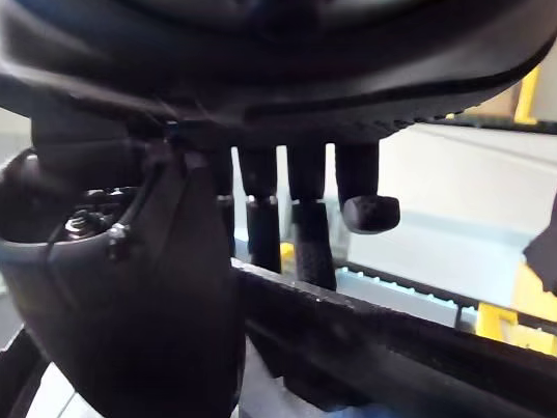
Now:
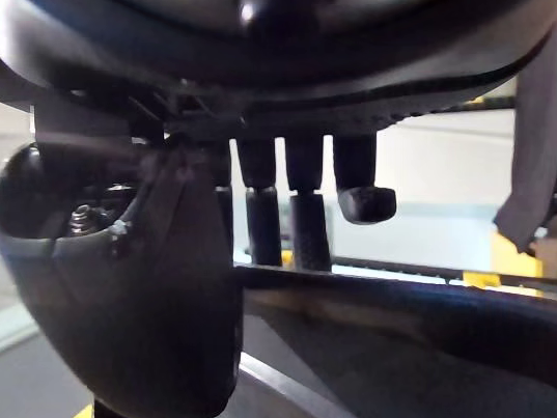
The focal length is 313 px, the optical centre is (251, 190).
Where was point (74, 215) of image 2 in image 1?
on the gripper
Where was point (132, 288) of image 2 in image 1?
on the gripper
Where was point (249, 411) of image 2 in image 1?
out of view
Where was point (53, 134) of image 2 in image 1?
moved
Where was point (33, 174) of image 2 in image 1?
on the gripper
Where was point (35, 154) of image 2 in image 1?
on the gripper
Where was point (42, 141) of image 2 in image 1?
on the gripper
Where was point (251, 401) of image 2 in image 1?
out of view
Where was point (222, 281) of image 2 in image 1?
on the gripper
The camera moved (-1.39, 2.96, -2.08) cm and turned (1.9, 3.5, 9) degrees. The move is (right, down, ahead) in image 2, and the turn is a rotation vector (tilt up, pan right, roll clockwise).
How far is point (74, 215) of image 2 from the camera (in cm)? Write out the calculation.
Same point in image 1: it moves with the camera, so can't triangulate
Depth ≈ 5.6 cm
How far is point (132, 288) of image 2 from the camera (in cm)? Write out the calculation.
Same point in image 1: it moves with the camera, so can't triangulate
Depth ≈ 5.5 cm
